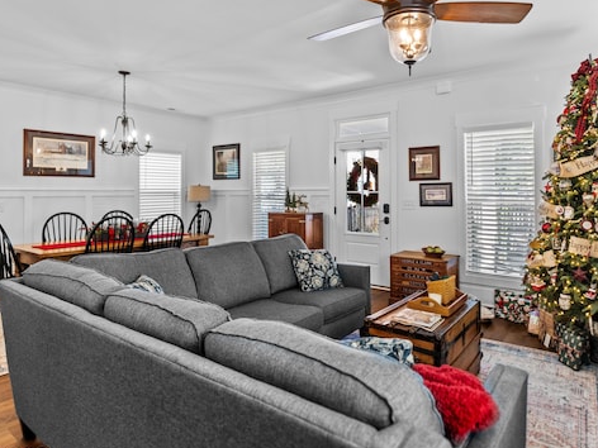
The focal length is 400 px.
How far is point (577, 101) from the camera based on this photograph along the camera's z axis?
2.98m

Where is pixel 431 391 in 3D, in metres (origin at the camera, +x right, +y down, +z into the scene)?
(0.34, 0.43, 1.03)

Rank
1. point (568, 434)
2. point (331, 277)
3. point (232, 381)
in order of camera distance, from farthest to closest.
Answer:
point (331, 277) → point (568, 434) → point (232, 381)

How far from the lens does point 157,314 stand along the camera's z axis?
1.44m

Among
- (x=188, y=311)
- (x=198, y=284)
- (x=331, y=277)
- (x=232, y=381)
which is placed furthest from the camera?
(x=331, y=277)

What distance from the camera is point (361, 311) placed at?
3.47 m

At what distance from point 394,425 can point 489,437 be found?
0.40 metres

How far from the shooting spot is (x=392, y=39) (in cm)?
236

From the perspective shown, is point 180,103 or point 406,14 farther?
point 180,103

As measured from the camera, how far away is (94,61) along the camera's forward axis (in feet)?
14.7

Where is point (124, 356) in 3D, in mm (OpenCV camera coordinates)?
(-546, 418, 1360)

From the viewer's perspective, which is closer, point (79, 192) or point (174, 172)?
point (79, 192)

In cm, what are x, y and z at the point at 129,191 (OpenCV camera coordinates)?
(-260, -51, 656)

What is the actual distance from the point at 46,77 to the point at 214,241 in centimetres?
346

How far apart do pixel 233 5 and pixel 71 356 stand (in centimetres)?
261

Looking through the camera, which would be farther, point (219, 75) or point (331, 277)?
point (219, 75)

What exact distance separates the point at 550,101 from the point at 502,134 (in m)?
0.56

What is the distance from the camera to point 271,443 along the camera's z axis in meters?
0.91

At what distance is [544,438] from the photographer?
6.86 feet

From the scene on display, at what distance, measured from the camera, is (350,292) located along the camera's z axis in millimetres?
3372

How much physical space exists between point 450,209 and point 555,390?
2.46 metres

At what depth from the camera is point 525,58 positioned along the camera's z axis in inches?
156

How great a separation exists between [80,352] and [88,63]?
3963 millimetres
